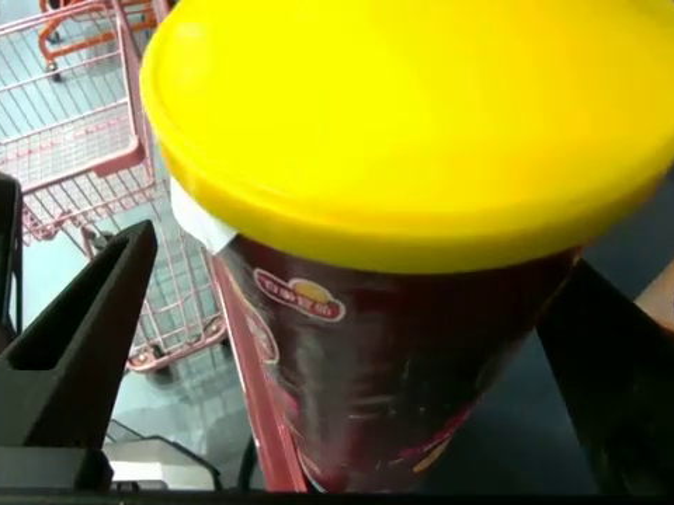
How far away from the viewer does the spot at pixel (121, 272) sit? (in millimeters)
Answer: 97 mm or so.
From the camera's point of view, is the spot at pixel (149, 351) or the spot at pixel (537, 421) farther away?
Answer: The spot at pixel (149, 351).
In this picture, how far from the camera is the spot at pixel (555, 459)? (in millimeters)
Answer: It's about 224 mm away.
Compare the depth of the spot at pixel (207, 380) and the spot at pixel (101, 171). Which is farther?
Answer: The more distant is the spot at pixel (207, 380).
